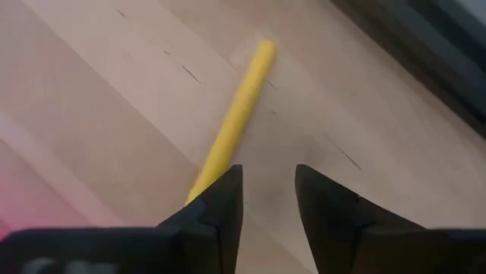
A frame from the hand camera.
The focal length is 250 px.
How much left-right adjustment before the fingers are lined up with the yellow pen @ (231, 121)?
left: 1.6 centimeters
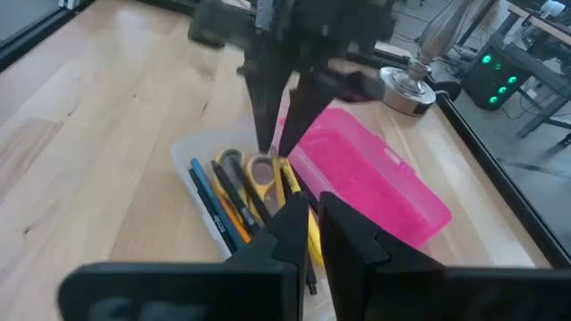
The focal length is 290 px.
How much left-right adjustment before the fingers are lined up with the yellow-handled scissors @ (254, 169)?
left: 4.6 centimeters
